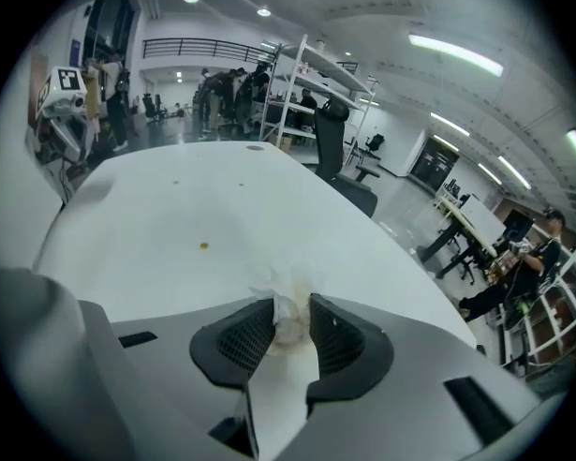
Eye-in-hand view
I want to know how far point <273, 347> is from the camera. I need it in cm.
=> 9.8
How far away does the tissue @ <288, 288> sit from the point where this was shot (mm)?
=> 117
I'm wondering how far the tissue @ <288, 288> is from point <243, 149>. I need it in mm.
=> 429
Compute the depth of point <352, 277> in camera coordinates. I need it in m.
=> 0.150
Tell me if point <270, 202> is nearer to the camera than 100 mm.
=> no
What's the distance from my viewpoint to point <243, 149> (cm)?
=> 39.3
